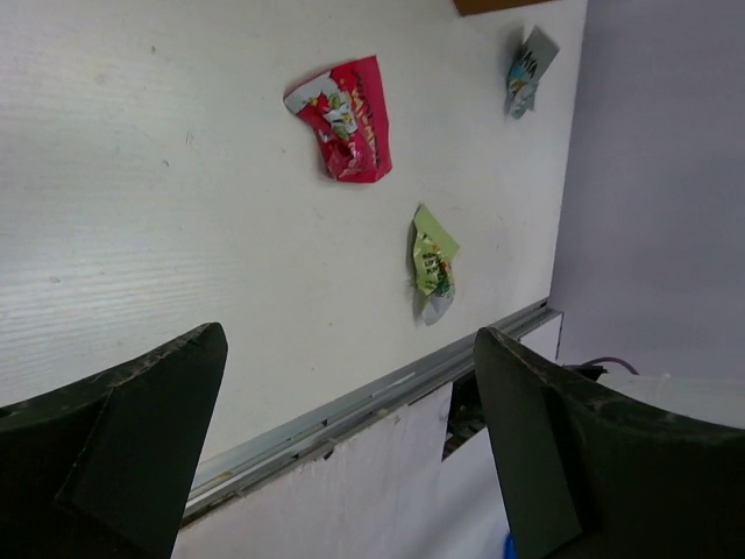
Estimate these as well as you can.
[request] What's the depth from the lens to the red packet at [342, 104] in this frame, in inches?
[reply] 12.0 inches.
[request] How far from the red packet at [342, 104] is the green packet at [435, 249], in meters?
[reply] 0.173 meters.
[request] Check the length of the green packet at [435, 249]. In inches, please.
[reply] 4.0 inches.
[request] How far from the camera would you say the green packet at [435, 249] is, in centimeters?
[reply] 43.0 centimeters.
